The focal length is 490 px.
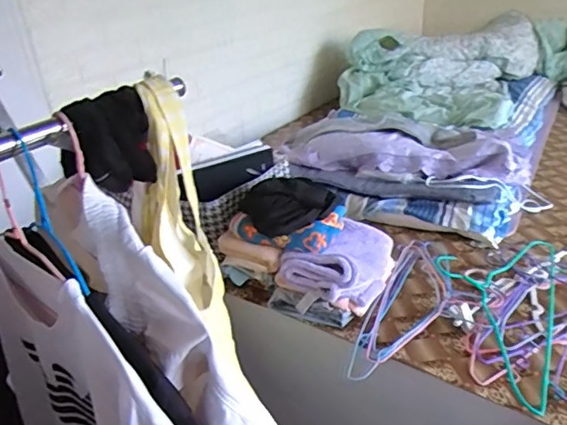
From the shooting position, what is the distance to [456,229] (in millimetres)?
1176

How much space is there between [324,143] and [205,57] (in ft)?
1.495

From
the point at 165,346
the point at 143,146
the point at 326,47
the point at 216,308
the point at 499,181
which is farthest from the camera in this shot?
the point at 326,47

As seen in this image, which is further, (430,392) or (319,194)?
(319,194)

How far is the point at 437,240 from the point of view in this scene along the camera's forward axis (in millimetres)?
1182

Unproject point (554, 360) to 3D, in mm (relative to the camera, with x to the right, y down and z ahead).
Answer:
(456, 249, 828)

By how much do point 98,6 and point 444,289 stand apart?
0.995 metres

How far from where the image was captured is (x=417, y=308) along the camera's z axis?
3.226 ft

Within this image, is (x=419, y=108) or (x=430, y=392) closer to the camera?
(x=430, y=392)

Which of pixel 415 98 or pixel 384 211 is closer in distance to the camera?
pixel 384 211

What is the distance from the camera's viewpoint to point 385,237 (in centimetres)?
104.4

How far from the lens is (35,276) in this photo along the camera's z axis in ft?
2.111

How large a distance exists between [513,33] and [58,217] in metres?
1.959

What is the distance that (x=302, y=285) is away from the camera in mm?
944

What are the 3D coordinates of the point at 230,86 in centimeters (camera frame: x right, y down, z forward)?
(-17.5, -41.9, 163.3)

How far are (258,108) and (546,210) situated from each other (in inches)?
39.37

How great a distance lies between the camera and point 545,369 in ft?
2.625

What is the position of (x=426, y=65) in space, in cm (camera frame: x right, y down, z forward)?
(55.7, -57.4, 190.8)

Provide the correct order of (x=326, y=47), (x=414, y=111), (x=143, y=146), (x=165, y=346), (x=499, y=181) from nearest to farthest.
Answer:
(x=165, y=346), (x=143, y=146), (x=499, y=181), (x=414, y=111), (x=326, y=47)

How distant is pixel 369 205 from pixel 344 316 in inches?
15.97

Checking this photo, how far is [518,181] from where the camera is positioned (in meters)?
1.327

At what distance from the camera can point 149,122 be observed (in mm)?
587

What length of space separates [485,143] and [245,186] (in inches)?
25.27
